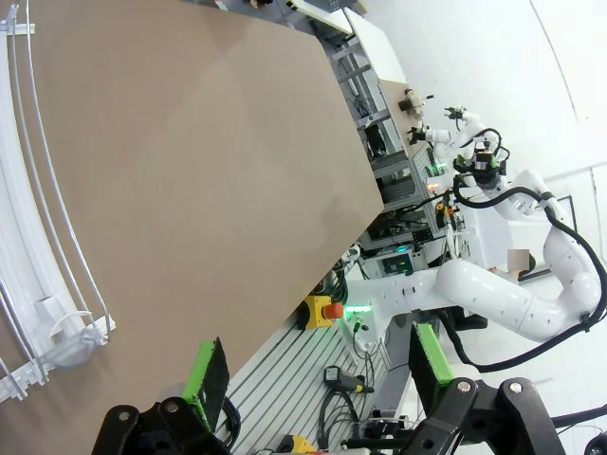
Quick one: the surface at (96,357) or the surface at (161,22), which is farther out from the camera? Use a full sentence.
Between the surface at (161,22) and the surface at (96,357), the more distant from the lens is the surface at (161,22).

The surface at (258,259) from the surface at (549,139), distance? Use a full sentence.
The surface at (549,139) lies at a distance from the surface at (258,259) of about 446.8 cm.

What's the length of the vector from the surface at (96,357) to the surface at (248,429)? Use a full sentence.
The surface at (96,357) and the surface at (248,429) sit about 41.4 cm from each other.

